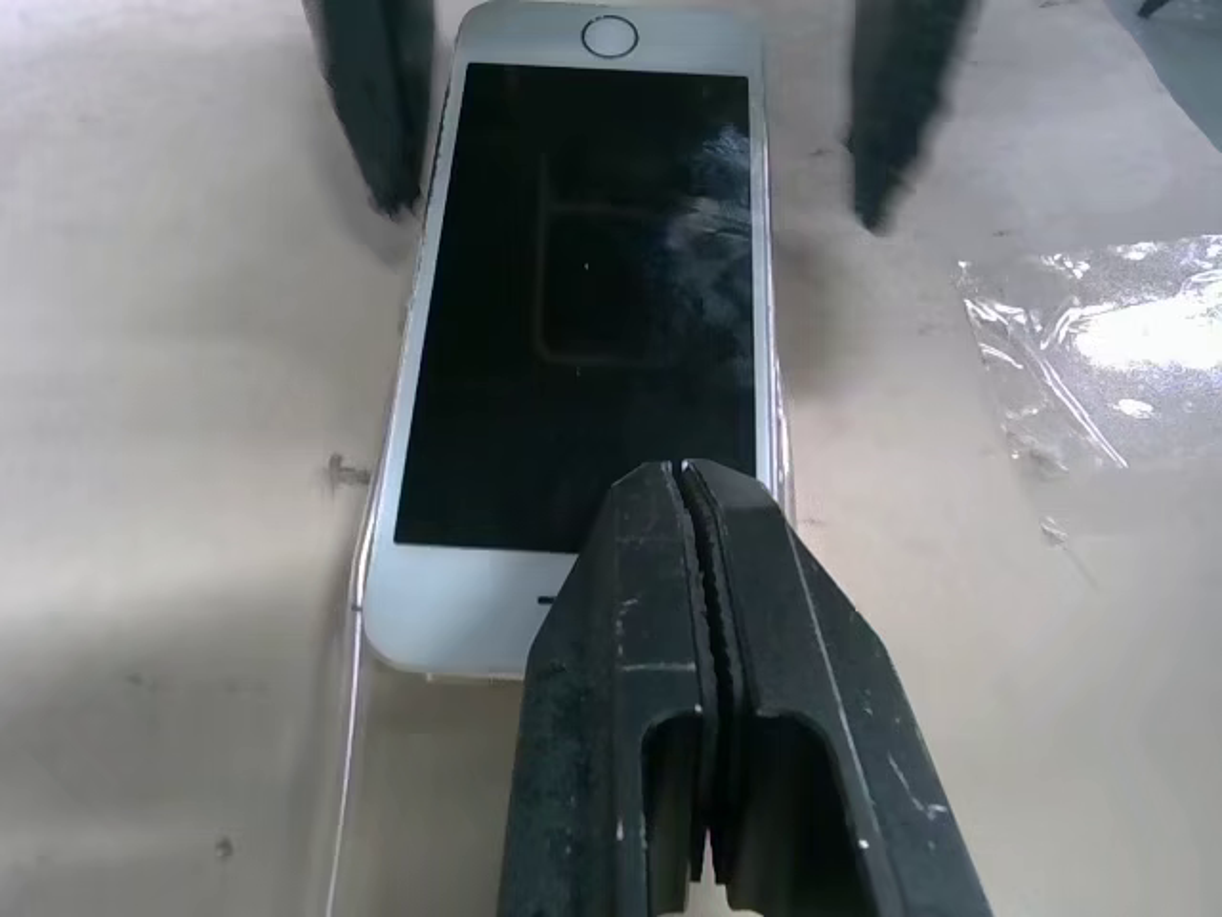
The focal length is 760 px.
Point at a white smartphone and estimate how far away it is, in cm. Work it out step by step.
Pixel: (587, 342)
Endpoints: (410, 310), (775, 382)
Apparent size = √((775 - 410)² + (382 - 310)²) = 372 px
Real size ≈ 5.5 cm
Distance = focal length × real size / apparent size = 760 × 5.5 / 372 = 11.2 cm
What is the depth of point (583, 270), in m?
0.12
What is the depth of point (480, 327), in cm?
11.2
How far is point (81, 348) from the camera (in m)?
0.11
